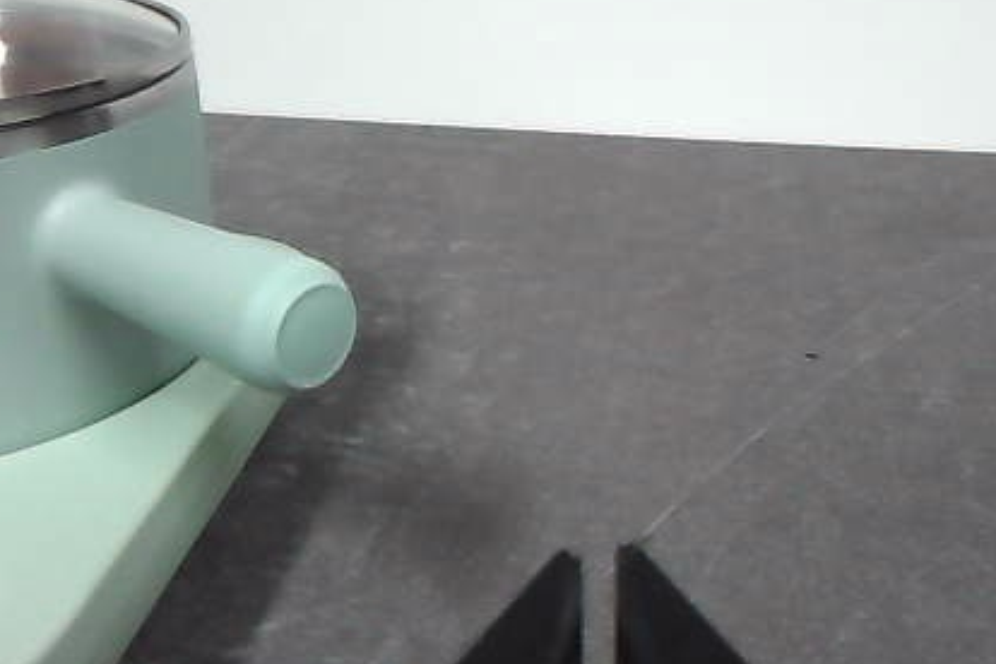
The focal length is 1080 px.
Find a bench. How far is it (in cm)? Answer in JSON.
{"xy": [888, 381], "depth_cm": 44.4}
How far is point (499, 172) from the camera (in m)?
0.653
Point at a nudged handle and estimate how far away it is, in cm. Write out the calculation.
Pixel: (193, 285)
Endpoints: (168, 338), (222, 230)
Apparent span = √((222 − 168)² + (338 − 230)²) = 121 px
True span ≈ 2.7 cm
Depth = focal length × true span / apparent span = 1080 × 2.7 / 121 = 24.1 cm
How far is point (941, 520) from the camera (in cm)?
36.3
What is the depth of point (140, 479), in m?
0.281
